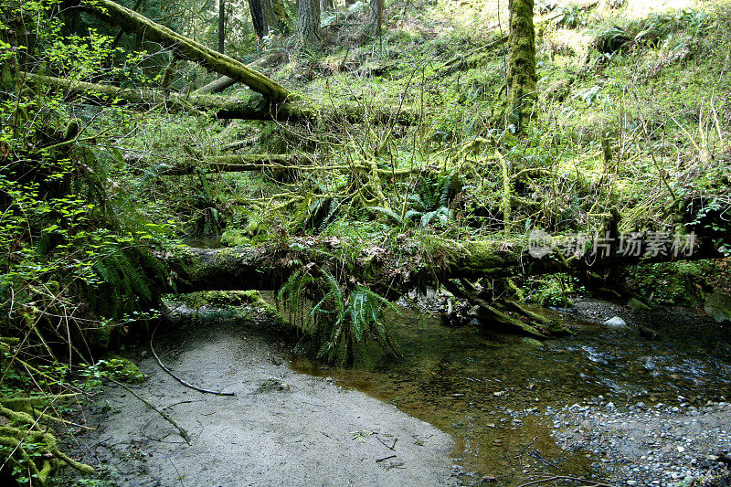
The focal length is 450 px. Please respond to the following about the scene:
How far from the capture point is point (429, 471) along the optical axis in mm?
3328

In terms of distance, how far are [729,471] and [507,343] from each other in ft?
9.50

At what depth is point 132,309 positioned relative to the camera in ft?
16.4

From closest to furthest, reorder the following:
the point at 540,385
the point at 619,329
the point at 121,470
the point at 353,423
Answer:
the point at 121,470 < the point at 353,423 < the point at 540,385 < the point at 619,329

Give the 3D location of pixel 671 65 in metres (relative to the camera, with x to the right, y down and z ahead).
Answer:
(7.11, -4.15, 10.46)

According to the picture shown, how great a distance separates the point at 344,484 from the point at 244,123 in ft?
36.0

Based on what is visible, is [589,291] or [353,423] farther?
[589,291]

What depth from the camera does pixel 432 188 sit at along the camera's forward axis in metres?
7.74

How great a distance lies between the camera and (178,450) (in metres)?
3.26

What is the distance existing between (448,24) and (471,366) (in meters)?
14.1

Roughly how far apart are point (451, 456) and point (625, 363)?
306cm

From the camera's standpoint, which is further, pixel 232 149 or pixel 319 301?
pixel 232 149

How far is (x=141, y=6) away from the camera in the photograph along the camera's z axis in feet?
40.1

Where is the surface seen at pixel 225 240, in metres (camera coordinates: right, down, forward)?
(-2.61, -0.05, 8.35)

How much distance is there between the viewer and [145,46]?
11.0 metres

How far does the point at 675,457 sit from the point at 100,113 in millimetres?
6993

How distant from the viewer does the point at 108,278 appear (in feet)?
14.9

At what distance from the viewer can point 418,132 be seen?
8.44 m

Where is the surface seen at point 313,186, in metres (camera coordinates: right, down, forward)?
(-0.89, -0.98, 7.79)

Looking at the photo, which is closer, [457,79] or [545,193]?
[545,193]

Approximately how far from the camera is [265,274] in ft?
18.5

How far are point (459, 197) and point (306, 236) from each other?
9.19 ft

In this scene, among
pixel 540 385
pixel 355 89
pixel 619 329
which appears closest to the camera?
pixel 540 385
